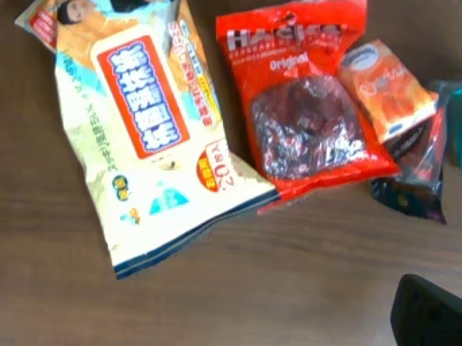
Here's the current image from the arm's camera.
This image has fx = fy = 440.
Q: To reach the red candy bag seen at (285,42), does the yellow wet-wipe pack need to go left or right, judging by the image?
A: Right.
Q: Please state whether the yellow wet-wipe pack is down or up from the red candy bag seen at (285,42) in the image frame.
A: Down.
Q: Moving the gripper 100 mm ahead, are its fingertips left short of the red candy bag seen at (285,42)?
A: Yes.
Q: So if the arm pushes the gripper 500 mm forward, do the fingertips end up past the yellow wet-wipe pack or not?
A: Yes.
